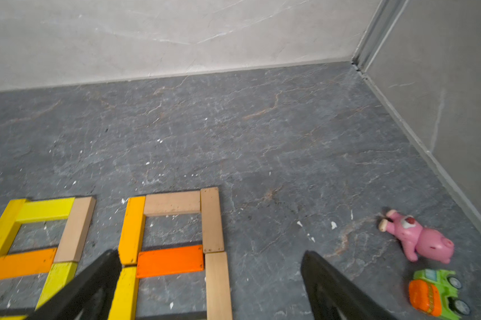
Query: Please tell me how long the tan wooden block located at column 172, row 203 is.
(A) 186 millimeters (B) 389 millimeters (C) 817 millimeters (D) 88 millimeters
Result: D
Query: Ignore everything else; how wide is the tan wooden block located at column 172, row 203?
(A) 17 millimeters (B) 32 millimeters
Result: B
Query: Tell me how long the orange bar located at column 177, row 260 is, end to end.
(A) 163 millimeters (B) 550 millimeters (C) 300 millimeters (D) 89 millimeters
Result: D
